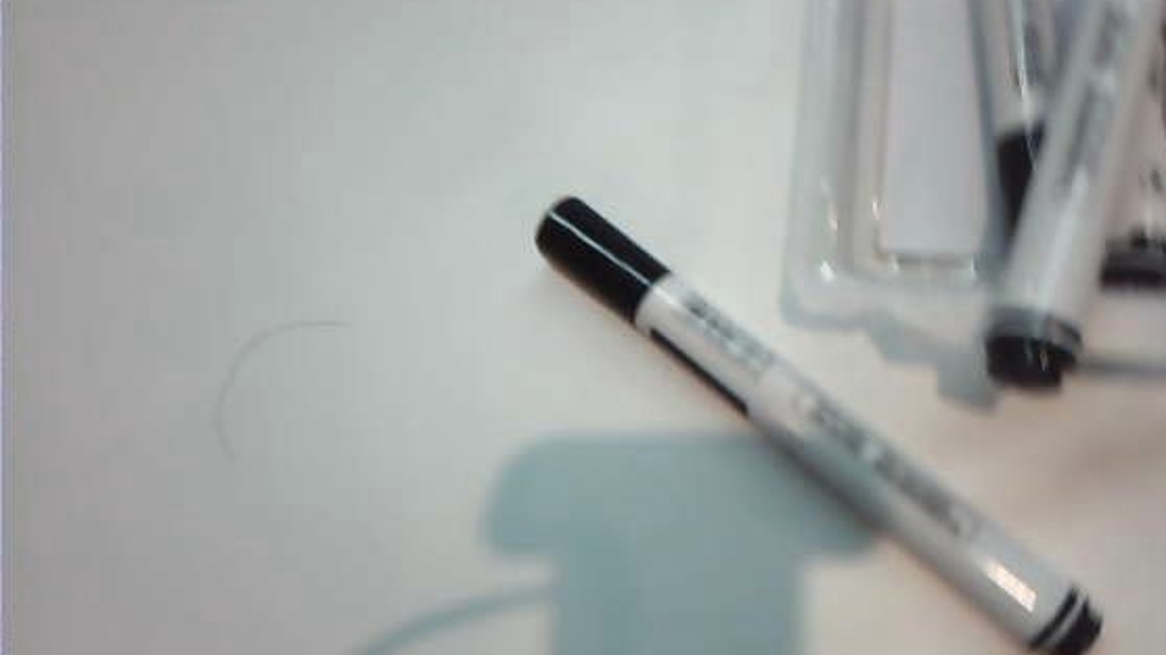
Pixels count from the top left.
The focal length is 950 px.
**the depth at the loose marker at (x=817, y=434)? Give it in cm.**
About 19 cm.

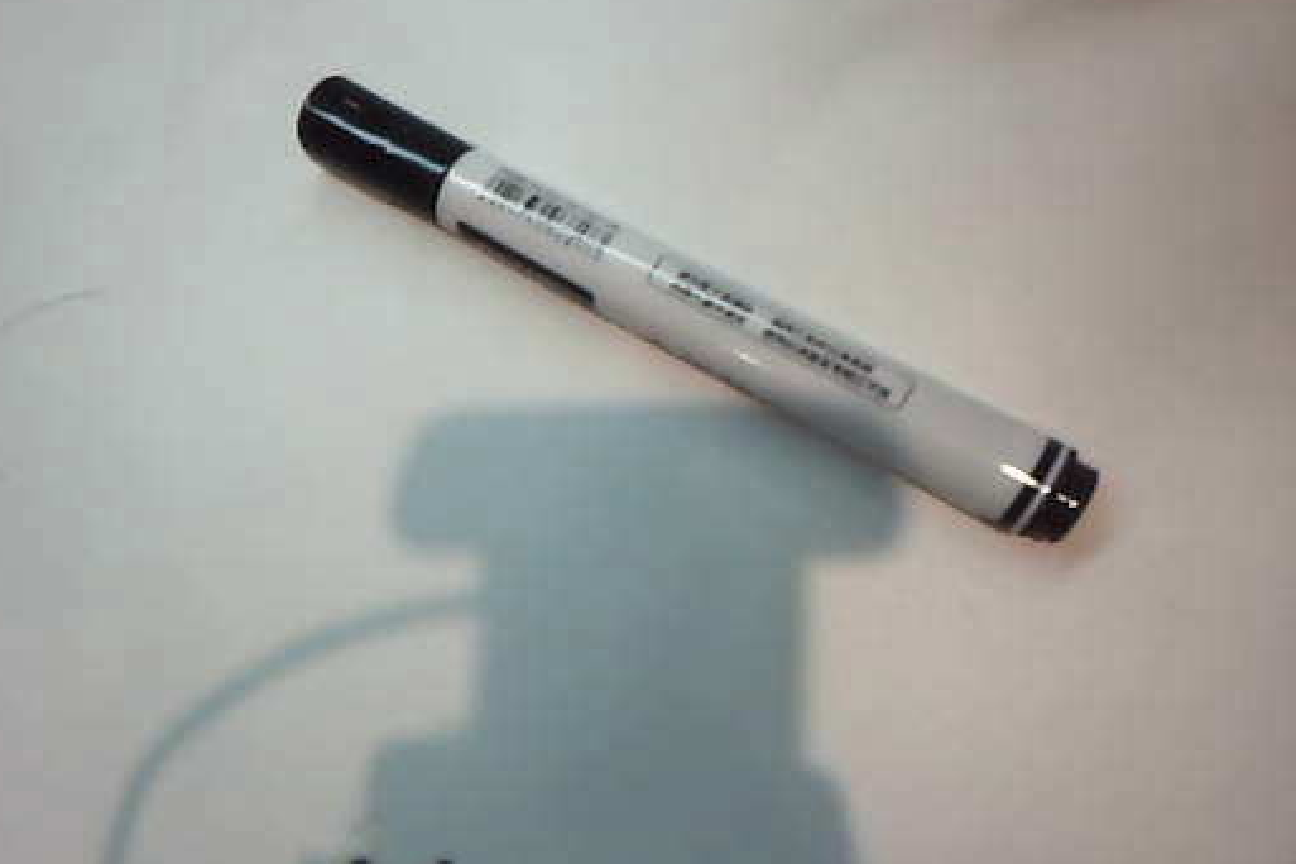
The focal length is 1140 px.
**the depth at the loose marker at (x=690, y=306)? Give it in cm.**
About 18 cm.

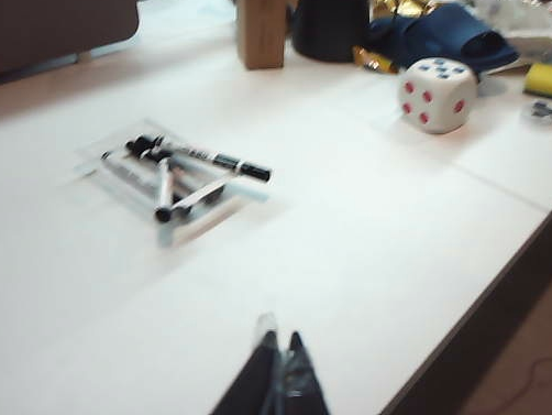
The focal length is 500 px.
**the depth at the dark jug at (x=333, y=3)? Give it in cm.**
About 84 cm.

